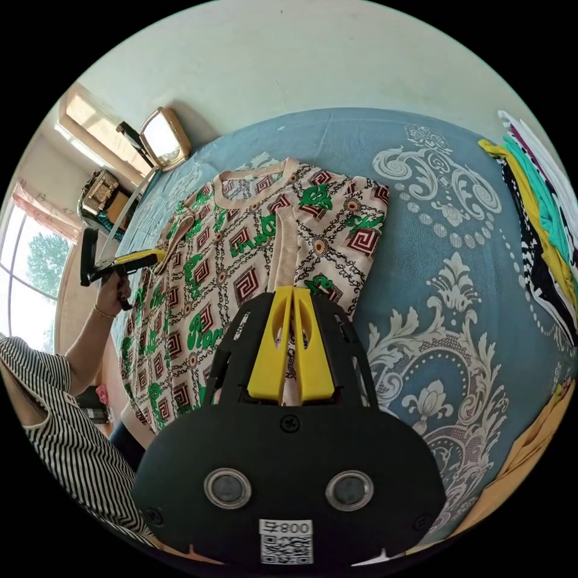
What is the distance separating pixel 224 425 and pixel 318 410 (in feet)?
0.102

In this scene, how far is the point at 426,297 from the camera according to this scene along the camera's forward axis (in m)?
0.108

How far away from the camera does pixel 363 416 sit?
0.045 m

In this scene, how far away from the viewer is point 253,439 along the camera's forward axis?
39 millimetres

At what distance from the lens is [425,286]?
0.359 feet

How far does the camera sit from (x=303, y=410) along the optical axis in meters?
0.048

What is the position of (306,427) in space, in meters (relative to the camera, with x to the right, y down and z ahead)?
(0.005, 0.041, 0.043)

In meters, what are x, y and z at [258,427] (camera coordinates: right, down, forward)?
(-0.010, 0.041, 0.043)

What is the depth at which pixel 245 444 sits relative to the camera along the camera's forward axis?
0.038 metres

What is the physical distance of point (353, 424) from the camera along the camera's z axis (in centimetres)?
4.3

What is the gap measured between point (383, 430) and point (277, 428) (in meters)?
0.035

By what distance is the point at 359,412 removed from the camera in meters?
0.046

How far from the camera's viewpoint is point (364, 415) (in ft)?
0.148

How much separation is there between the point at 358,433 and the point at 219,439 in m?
0.044

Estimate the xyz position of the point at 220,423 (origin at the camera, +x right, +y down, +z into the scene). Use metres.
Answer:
(-0.023, 0.042, 0.042)
